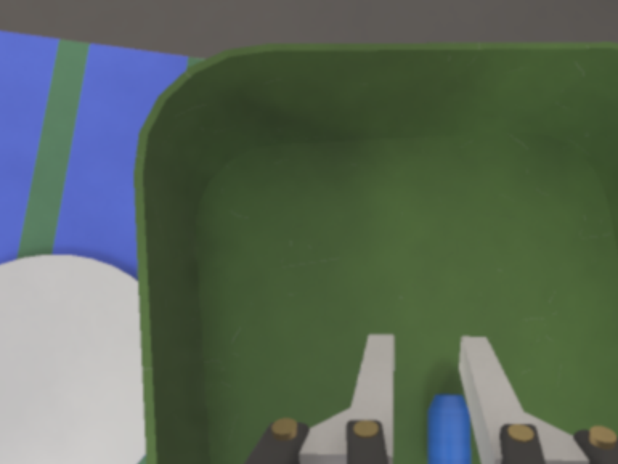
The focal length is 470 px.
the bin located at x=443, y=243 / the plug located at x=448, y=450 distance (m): 0.093
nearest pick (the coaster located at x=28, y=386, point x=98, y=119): coaster located at x=28, y=386
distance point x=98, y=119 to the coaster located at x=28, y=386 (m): 0.117
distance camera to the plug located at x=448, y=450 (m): 0.182
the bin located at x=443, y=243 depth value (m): 0.222
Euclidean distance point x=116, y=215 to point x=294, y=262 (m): 0.080
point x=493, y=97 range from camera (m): 0.199
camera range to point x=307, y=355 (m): 0.209
